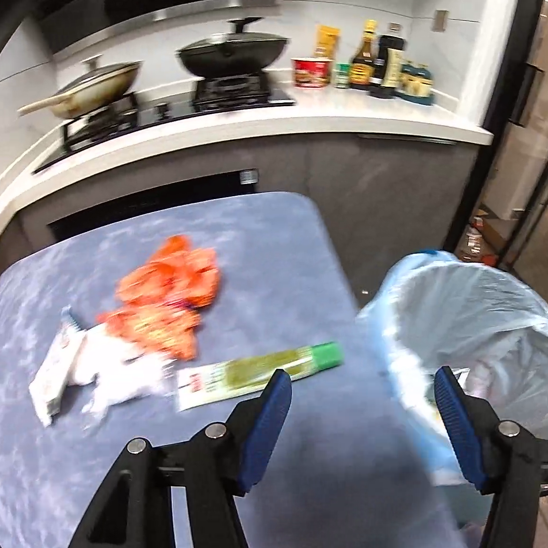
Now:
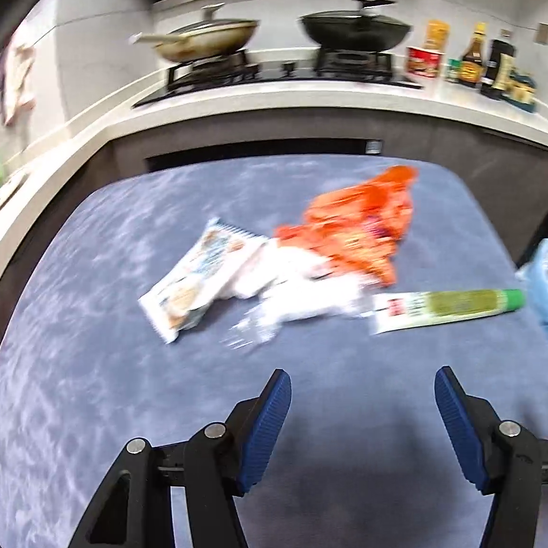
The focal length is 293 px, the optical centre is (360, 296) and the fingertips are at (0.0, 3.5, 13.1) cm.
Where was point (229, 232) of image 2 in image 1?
[67, 325]
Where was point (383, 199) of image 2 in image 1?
[176, 270]
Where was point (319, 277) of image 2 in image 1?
[131, 360]
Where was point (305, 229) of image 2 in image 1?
[110, 318]
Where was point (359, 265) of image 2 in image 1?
[155, 347]
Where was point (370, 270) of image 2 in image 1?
[166, 350]
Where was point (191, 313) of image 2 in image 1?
[52, 402]
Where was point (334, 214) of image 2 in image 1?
[138, 294]
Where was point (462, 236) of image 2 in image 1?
[290, 279]
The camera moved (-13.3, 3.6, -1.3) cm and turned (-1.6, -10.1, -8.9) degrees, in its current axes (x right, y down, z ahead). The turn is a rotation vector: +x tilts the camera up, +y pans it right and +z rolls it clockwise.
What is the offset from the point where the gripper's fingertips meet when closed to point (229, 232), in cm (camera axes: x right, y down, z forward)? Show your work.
Same point in image 1: (67, 325)
Lens distortion: too large to triangulate
Depth by eye ≈ 23.1 cm
Right of the camera ≈ -11.4 cm
Down from the camera ≈ -5.5 cm
Offset = (right, down, depth) − fingertips = (-11.4, -5.5, 23.1) − (0.0, 3.5, 13.1) = (-11.4, -9.0, 10.0) cm
Is that point where the fingertips would close? no
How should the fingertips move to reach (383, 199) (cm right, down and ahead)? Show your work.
Same point in image 1: (176, 270)
Lens distortion: too large to triangulate
Depth by eye ≈ 24.8 cm
Right of the camera ≈ 2.0 cm
Down from the camera ≈ -8.5 cm
Offset = (right, down, depth) − fingertips = (2.0, -8.5, 24.8) − (0.0, 3.5, 13.1) = (2.0, -12.0, 11.7) cm
Is that point where the fingertips would close? no
